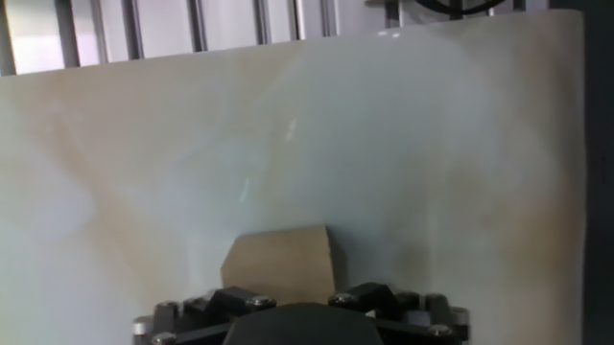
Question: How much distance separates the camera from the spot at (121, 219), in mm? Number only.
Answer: 282

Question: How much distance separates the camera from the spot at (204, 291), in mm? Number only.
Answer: 289

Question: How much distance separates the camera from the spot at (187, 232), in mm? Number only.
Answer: 284

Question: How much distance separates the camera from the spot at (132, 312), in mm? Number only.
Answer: 289

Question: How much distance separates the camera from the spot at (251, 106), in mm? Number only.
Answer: 276

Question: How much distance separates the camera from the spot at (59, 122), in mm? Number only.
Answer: 273

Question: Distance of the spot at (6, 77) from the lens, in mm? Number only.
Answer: 269

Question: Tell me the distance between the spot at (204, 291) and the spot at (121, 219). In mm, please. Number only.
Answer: 72

